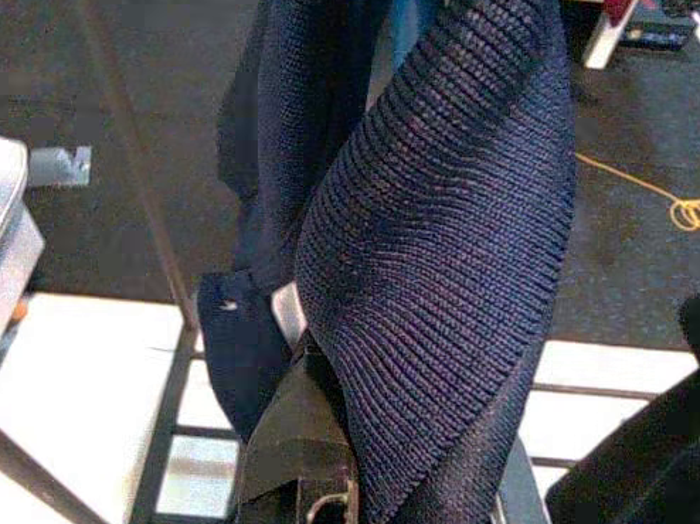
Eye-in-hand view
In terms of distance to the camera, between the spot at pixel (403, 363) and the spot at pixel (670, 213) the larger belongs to the spot at pixel (670, 213).
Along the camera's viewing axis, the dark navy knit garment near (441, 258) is 63 millimeters out.
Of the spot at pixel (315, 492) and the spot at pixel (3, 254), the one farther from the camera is the spot at pixel (3, 254).
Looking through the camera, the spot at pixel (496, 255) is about 63 millimeters away.
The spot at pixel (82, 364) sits 913 millimeters from the camera.
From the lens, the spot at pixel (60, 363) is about 910 millimeters away.
